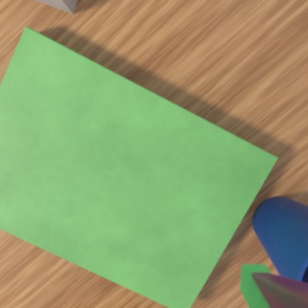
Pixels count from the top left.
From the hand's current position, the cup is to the right.
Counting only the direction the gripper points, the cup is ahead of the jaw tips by 0.100 m.
